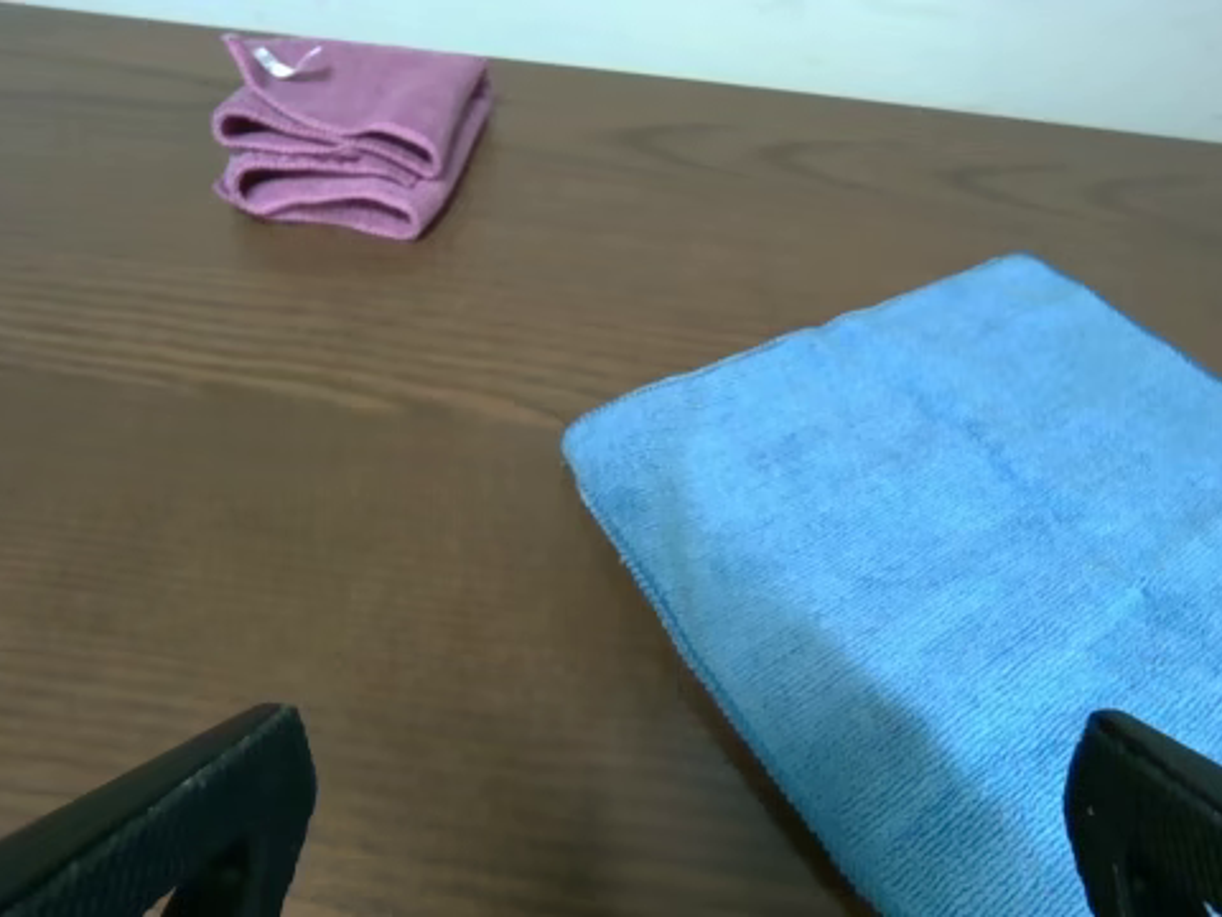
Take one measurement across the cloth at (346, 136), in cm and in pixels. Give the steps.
True size ≈ 11.8 cm
Opposite edges: (212, 121), (470, 151)
Size in the image = √((470 − 212)² + (151 − 121)²) = 260 px
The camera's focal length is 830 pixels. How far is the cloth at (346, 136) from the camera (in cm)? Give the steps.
Distance from the camera = focal length × true size / size in the image = 830 × 11.8 / 260 = 37.7 cm
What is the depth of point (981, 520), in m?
0.306
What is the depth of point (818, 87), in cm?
58.3
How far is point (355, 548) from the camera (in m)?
0.269
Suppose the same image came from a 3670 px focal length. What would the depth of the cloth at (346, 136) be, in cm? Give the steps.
Distance from the camera = focal length × true size / size in the image = 3670 × 11.8 / 260 = 166.6 cm
